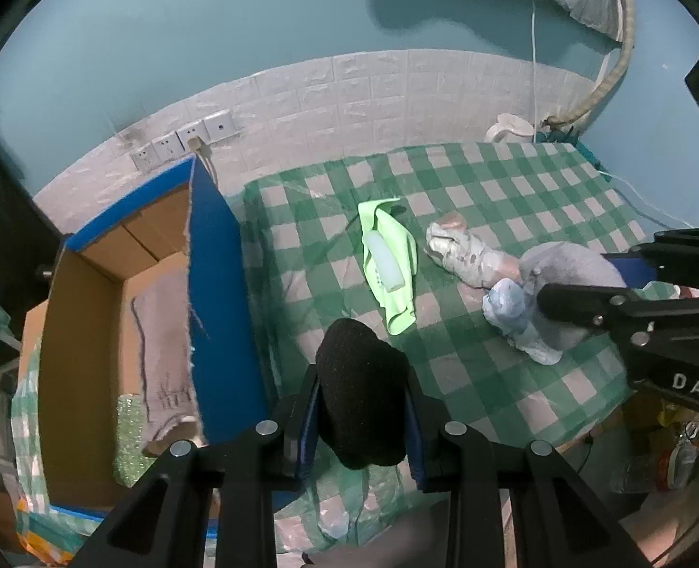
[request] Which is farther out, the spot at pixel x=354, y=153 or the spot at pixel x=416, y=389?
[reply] Depth comparison of the spot at pixel x=354, y=153 and the spot at pixel x=416, y=389: the farther is the spot at pixel x=354, y=153.
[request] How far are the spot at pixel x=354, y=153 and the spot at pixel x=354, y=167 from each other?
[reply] A straight line from the spot at pixel x=354, y=153 to the spot at pixel x=354, y=167 would be 557 mm long.
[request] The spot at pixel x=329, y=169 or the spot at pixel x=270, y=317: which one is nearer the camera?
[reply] Between the spot at pixel x=329, y=169 and the spot at pixel x=270, y=317, the one more in the foreground is the spot at pixel x=270, y=317.
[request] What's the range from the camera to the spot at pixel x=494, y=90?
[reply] Along the camera's viewing axis, the spot at pixel x=494, y=90 is 694 mm out.
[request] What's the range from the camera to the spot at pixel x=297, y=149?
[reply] In this image, the depth of the spot at pixel x=297, y=149 is roughly 798 mm.
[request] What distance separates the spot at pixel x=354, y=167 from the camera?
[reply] The spot at pixel x=354, y=167 is at a depth of 366 mm.
